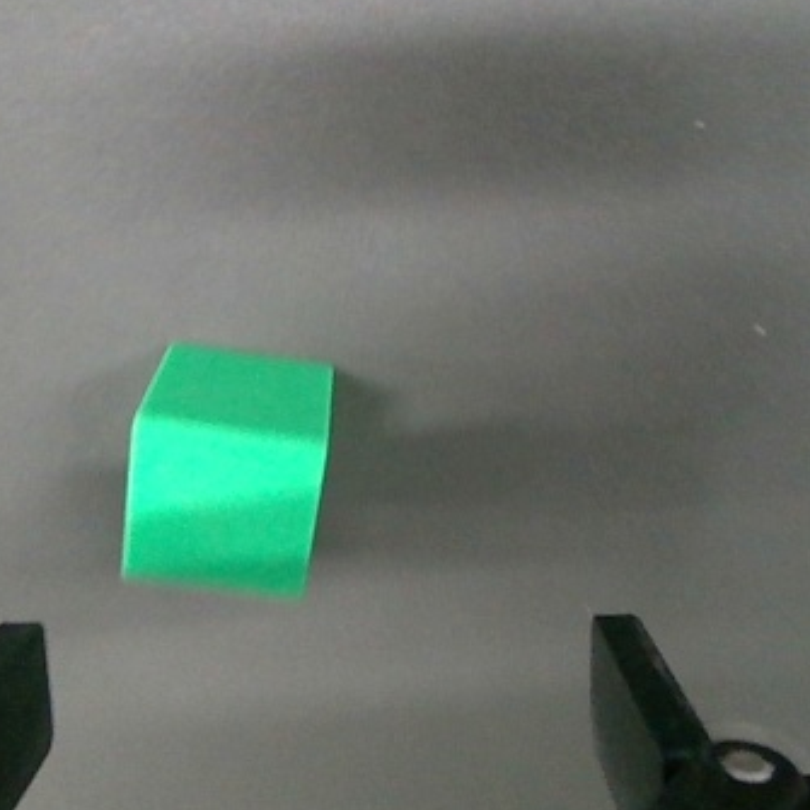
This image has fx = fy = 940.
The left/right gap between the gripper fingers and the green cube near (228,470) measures 17 mm to the left.
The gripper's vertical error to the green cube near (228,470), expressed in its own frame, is 36 mm up.
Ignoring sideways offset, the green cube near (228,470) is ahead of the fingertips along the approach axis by 7 mm.
